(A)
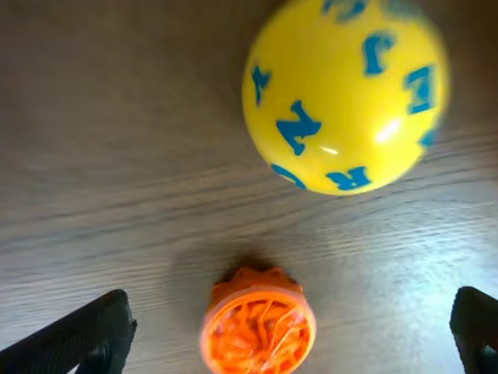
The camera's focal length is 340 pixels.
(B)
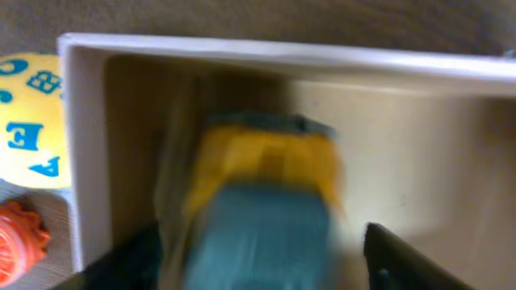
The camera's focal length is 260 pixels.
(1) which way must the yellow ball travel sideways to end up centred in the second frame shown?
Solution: right
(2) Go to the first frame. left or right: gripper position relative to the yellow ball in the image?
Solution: left
